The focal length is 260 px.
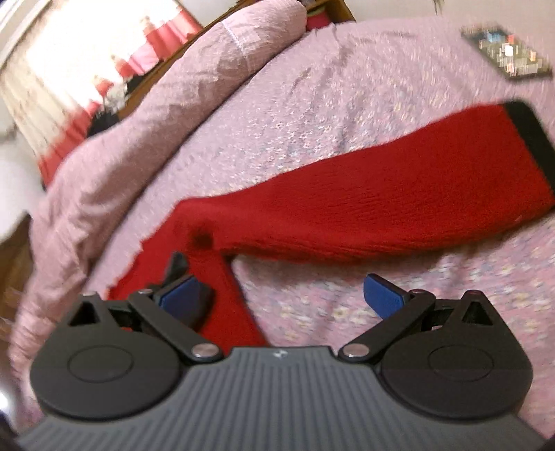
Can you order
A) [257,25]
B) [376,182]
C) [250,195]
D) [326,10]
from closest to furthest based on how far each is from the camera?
[376,182], [250,195], [257,25], [326,10]

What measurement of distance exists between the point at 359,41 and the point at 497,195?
39.8 centimetres

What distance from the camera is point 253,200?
0.899 feet

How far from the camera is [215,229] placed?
21.7 cm

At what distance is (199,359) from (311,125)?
0.298 metres

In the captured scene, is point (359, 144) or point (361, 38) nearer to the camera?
point (359, 144)

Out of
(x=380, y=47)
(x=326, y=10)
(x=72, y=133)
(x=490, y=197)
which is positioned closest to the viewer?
(x=490, y=197)

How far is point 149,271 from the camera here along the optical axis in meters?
0.347

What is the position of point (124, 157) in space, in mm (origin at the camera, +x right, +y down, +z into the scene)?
(-415, -146, 580)

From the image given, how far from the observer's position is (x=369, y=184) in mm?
197

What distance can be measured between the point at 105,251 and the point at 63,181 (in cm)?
63.6

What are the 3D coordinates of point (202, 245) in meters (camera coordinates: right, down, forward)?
(-0.086, 0.036, 0.270)

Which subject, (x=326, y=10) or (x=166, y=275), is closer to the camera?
(x=166, y=275)

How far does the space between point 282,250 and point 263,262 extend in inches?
2.31

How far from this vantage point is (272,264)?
0.738 feet

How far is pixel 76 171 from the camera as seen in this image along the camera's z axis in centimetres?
86.2

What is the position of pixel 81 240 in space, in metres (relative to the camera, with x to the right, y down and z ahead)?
(-0.566, 0.078, 0.566)

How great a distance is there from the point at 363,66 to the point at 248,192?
0.252 metres

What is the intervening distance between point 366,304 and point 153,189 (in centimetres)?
59.6

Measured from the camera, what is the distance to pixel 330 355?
54 mm

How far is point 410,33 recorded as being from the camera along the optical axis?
0.304 meters

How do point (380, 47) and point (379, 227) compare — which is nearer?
point (379, 227)

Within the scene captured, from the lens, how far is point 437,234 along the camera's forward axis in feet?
0.462
